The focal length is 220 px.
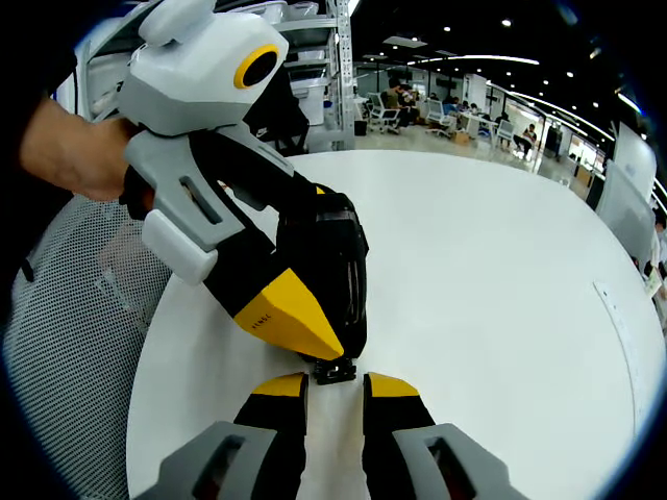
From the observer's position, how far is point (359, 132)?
10.888 feet

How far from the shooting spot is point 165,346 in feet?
0.467

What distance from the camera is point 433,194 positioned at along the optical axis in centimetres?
29.9

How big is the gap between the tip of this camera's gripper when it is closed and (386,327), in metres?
0.047

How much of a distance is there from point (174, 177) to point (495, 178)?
0.554m

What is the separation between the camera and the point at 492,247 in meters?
0.212

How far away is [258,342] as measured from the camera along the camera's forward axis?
0.493ft

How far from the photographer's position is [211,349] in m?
0.144

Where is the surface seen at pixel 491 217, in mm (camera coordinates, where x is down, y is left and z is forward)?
(-71, -227, 259)

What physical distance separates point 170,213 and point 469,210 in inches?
12.97

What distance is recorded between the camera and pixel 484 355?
0.129 metres

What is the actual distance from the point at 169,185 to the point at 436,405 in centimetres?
18.0

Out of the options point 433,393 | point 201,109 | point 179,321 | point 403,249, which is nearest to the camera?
point 201,109

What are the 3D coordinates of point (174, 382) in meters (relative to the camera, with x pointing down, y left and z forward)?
(0.092, 0.126, 0.120)

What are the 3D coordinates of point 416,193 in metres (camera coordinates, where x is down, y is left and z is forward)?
(-0.108, -0.120, 0.302)

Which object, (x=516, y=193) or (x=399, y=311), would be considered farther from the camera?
(x=516, y=193)

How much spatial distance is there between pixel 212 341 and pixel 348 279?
0.127m

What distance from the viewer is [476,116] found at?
313.7 cm

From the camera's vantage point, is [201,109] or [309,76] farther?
[309,76]

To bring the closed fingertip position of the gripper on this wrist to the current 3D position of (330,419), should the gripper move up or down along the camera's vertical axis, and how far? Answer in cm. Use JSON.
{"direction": "down", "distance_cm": 3.2}

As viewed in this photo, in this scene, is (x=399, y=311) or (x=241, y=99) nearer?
(x=241, y=99)

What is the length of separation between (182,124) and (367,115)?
4.550 m

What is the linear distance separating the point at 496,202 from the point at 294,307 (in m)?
0.379

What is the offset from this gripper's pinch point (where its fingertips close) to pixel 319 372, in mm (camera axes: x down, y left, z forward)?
(4, 14, -1)

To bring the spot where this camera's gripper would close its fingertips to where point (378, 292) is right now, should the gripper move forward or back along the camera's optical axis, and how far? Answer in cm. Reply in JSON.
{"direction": "forward", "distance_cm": 5.3}

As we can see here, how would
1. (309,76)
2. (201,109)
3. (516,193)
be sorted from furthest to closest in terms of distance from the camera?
(309,76)
(516,193)
(201,109)

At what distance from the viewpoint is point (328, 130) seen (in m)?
0.869
